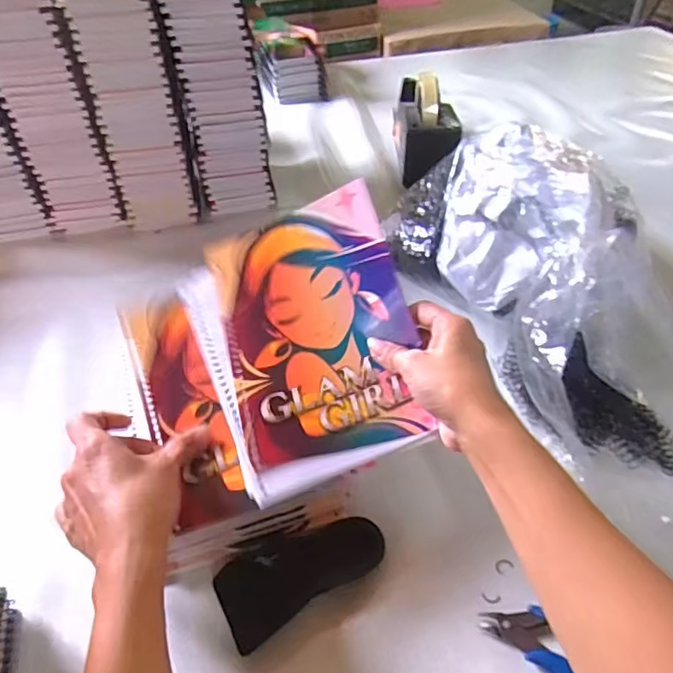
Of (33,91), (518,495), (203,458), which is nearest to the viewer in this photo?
(518,495)

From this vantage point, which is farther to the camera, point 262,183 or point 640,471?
point 262,183

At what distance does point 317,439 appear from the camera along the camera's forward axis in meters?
0.397

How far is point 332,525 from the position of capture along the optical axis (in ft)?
1.340

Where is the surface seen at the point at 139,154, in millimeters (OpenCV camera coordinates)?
(-241, -223, 674)

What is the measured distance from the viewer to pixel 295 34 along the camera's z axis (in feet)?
3.425

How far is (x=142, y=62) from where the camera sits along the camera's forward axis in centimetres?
61.4

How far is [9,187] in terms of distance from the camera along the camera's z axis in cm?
68.7

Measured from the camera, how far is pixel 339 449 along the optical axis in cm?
39.8

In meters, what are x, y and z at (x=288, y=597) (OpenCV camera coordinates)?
(-0.033, 0.181, 0.382)

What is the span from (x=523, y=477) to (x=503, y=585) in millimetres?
119

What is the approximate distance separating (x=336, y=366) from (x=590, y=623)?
229 mm

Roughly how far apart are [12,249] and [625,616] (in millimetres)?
765

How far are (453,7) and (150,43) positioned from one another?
1.742 m

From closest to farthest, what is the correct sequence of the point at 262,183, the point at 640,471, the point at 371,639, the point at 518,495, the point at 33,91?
the point at 518,495 < the point at 371,639 < the point at 640,471 < the point at 33,91 < the point at 262,183

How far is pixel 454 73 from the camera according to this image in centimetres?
112.6

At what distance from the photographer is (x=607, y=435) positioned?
45.8 centimetres

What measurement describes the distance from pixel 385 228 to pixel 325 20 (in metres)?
1.267

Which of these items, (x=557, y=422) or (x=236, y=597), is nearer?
(x=236, y=597)

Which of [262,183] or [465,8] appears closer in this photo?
[262,183]

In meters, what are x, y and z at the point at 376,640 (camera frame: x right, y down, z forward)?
(0.026, 0.201, 0.365)

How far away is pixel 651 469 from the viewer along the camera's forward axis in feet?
1.469

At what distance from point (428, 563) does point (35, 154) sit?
63.8 centimetres
